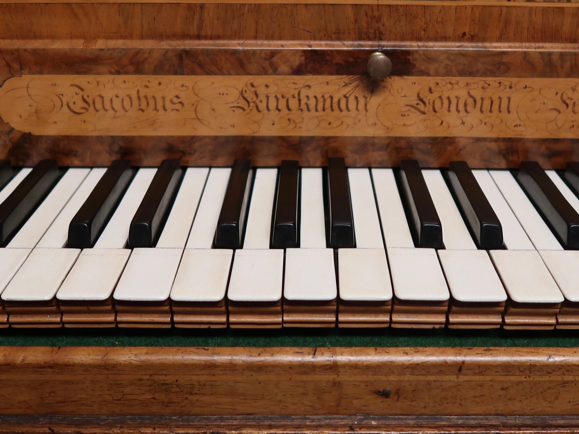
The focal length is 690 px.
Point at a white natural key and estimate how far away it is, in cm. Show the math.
Position in the image: (51, 250)
Opposite edges: (24, 300), (95, 168)
Apparent size = sqrt((95 - 24)^2 + (300 - 168)^2) = 150 px
Actual size: about 6.7 cm
Distance = focal length * actual size / apparent size = 690 * 6.7 / 150 = 30.8 cm
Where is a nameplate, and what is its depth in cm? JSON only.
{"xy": [381, 108], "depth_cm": 39.5}
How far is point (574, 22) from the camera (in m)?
0.395
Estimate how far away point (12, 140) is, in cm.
39.2
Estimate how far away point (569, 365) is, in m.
0.304
